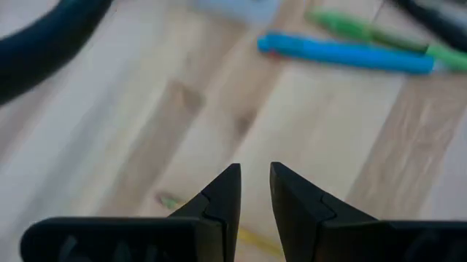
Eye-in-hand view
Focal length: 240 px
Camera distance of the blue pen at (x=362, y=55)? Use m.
Estimated at 0.183 m.
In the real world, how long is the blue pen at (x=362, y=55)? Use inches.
I make the blue pen at (x=362, y=55) about 5.4 in.
